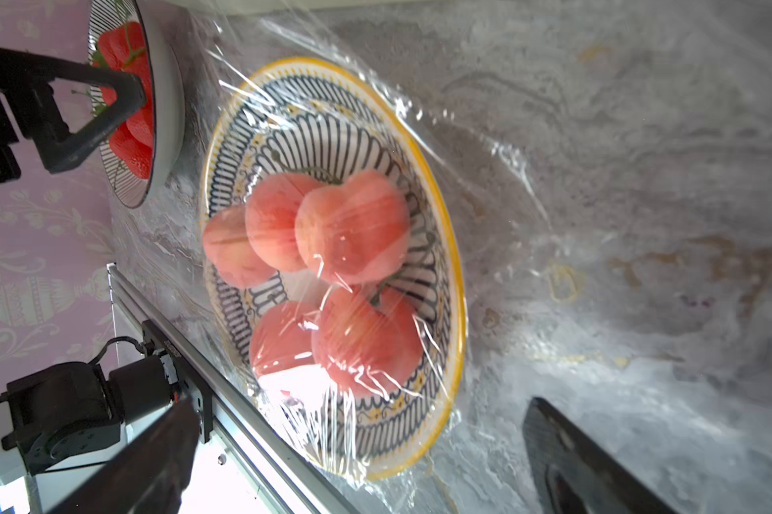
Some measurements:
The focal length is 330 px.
Tell me the up/down offset of the plastic wrap seen at column 621, row 146 relative to the end effector's line of sight in the wrist image. Spell it out. -> up: six centimetres
how far till the fingertips are even with the plastic wrap seen at column 621, row 146
Spell it out. -> five centimetres
What left-right shift would put the TCP in line with the plastic wrap seen at column 621, row 146? Spell it out. -> right: nine centimetres
